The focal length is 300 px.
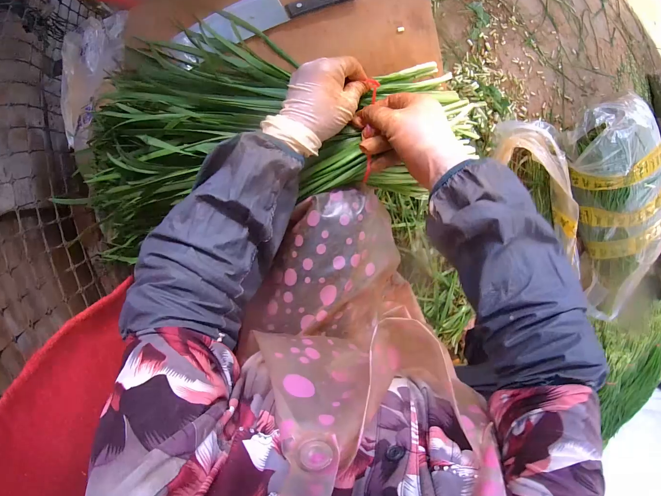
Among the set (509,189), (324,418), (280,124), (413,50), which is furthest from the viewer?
(413,50)

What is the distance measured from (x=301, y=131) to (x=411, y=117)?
9.3cm

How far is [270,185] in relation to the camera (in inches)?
9.15

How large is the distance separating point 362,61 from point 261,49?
0.133m

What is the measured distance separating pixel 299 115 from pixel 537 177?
738 millimetres

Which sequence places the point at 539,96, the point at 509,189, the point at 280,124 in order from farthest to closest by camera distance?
the point at 539,96 > the point at 280,124 > the point at 509,189

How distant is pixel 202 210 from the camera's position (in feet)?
0.702

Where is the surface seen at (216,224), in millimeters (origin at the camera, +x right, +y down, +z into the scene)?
(-88, -18, 217)

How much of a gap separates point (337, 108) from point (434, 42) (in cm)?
23.4

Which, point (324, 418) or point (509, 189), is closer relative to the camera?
point (324, 418)

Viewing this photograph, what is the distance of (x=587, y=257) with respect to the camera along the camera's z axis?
0.714 metres

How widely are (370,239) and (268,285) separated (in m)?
0.123

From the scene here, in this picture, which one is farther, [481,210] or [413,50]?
[413,50]

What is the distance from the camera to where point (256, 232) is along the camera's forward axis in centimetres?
23.7

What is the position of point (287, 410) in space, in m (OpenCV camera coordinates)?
(-0.029, 0.101, 0.165)

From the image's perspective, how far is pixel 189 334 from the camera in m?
0.184

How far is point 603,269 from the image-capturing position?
648 mm

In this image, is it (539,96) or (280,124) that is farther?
(539,96)

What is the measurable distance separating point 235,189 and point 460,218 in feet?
0.534

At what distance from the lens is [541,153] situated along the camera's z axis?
52.7 centimetres

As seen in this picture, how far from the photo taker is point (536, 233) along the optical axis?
0.185 metres

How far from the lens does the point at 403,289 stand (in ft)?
1.761

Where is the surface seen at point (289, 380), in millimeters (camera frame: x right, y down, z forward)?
(-30, 93, 195)
